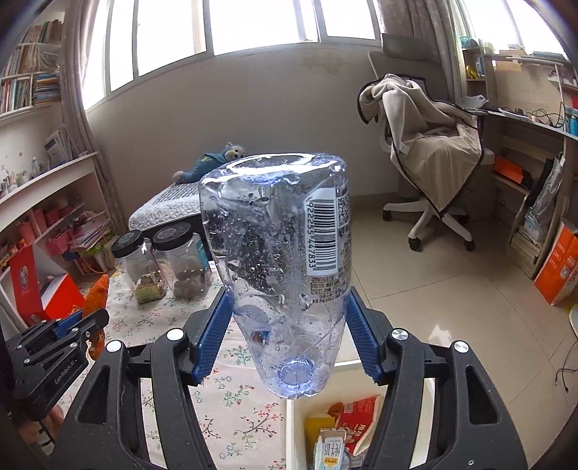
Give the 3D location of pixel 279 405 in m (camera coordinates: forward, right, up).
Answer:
(0.253, -0.014, -0.242)

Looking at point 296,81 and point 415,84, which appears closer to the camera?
point 415,84

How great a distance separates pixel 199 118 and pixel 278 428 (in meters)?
1.329

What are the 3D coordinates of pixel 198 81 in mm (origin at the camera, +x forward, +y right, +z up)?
(942, -502, 858)

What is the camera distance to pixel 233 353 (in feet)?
1.119

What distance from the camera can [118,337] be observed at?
1.183 ft

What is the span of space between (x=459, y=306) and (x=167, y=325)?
906 millimetres

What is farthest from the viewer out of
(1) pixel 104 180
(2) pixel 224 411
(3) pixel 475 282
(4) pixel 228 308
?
(1) pixel 104 180

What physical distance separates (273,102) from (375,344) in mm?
1245

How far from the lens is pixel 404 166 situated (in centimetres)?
72.2

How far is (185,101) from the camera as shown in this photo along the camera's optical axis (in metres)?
0.986

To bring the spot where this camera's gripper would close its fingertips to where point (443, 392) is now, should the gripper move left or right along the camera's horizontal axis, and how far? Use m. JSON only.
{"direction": "right", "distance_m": 0.055}

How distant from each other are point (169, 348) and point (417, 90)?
106.8 centimetres

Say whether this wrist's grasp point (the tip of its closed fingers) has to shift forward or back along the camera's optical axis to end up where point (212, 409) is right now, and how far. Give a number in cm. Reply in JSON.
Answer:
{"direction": "forward", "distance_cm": 11.7}

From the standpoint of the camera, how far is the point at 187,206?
0.696 meters

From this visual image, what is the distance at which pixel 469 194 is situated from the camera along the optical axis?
39.51 inches

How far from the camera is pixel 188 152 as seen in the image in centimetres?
113.7

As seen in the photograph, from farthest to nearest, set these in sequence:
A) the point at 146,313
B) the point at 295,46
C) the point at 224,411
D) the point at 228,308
the point at 295,46 → the point at 146,313 → the point at 224,411 → the point at 228,308

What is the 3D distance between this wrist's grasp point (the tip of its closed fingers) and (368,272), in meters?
0.799

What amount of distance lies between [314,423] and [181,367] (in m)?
0.429

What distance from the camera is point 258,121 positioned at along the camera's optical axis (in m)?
1.096

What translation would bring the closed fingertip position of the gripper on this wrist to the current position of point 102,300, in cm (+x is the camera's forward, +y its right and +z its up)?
(2.3, -18.1, -2.5)

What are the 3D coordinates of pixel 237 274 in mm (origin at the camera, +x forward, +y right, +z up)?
(97, -23, -17)

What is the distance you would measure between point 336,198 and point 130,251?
19.05 inches

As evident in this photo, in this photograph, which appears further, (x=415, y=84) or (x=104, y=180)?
(x=104, y=180)

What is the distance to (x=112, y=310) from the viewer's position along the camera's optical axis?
43.4 centimetres

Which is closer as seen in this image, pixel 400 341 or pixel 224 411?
pixel 400 341
